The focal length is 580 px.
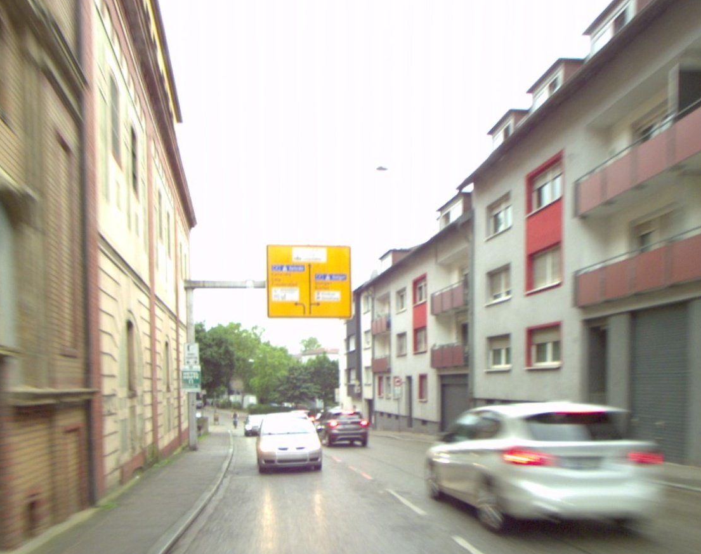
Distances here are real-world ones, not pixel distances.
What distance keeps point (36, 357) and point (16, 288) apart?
2.75 ft

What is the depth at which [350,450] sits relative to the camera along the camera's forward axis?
69.4 feet

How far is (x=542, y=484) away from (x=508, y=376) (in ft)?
60.6

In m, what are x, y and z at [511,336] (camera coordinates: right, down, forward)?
(6.32, 2.49, 23.82)

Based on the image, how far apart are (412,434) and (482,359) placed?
8.58m

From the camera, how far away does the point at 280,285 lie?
23.5m

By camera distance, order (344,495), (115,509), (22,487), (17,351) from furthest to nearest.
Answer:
1. (344,495)
2. (115,509)
3. (17,351)
4. (22,487)

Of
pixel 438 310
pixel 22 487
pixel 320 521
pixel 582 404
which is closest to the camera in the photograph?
pixel 22 487

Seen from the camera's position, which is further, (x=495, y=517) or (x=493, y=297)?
(x=493, y=297)

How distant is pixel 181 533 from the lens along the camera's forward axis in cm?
722

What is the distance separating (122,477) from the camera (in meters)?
10.7

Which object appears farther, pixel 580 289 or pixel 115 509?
pixel 580 289

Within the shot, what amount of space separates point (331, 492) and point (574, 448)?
6590mm

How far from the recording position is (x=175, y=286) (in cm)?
2211

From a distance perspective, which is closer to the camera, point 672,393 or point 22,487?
point 22,487

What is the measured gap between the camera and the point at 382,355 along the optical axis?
143 feet

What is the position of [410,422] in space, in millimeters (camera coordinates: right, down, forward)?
(3702, 9006, 35477)

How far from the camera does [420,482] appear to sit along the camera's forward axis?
12.0m

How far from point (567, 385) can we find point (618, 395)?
254 cm

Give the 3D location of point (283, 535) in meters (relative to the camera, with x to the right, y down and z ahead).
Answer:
(-0.90, 3.43, 7.18)

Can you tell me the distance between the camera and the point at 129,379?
505 inches

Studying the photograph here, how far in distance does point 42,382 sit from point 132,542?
7.55 feet

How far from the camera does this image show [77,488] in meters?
7.74
